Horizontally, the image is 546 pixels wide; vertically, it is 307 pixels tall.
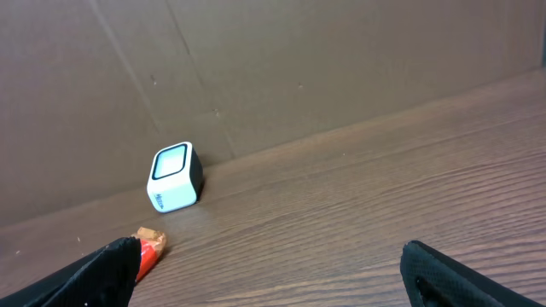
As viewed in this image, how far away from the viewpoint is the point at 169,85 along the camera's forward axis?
1.973ft

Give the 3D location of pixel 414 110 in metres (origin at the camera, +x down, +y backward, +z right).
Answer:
(-0.088, -0.579, 0.302)

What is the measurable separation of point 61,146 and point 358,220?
0.717 m

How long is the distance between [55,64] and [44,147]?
8.87 inches

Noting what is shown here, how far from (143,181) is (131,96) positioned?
0.728 ft

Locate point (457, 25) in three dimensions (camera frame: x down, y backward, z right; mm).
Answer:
(-243, -524, 358)

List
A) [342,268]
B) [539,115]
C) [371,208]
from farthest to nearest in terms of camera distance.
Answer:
[539,115]
[371,208]
[342,268]

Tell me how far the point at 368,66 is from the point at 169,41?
409 millimetres

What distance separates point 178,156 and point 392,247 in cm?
42.4

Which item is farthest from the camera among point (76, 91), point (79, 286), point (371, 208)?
point (76, 91)

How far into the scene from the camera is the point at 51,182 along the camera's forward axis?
73.1cm

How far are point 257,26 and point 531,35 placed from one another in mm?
526

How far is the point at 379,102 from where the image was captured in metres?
0.595

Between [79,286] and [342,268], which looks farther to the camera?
[342,268]

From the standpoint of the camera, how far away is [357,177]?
438 millimetres

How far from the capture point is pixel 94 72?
59.7 cm

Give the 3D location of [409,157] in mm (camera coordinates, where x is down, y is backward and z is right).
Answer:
(8, -439, 221)

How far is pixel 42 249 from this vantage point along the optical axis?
1.907ft

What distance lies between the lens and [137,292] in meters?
0.373

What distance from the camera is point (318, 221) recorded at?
0.380m

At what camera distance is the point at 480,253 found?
265 mm

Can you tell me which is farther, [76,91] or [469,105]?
[76,91]

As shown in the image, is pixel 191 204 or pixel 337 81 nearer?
pixel 191 204
